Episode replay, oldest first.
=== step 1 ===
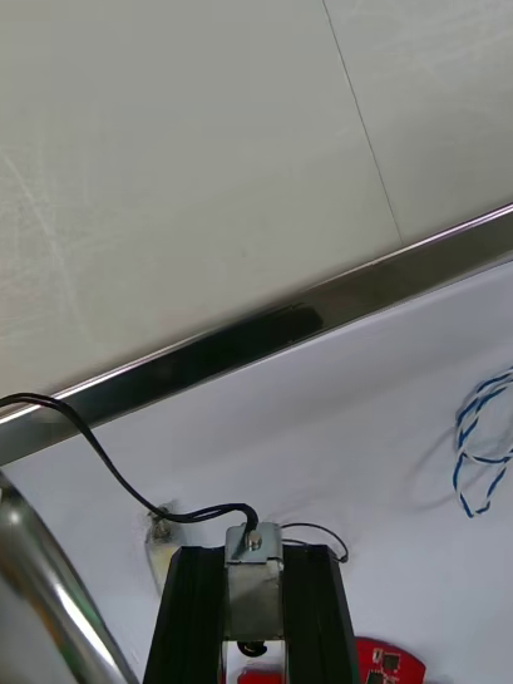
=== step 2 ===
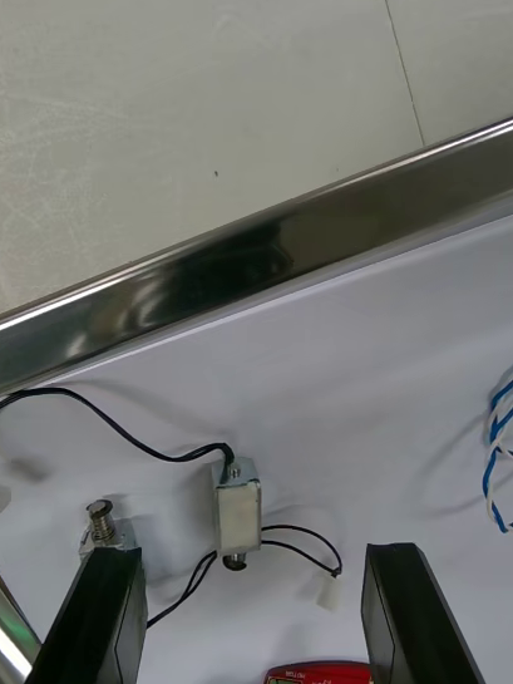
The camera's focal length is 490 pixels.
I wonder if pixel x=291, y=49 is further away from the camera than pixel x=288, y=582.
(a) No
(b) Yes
(a)
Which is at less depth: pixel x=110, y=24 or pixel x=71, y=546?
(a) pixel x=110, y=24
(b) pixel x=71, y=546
(a)
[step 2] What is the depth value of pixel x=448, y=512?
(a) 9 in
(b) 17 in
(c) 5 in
(c)
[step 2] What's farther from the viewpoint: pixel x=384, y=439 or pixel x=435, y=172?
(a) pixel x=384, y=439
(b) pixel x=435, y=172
(a)
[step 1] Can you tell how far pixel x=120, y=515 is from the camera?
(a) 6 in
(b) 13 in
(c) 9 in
(a)
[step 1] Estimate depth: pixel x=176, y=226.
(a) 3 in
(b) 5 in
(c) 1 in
(b)
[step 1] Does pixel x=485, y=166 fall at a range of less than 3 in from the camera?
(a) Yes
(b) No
(b)
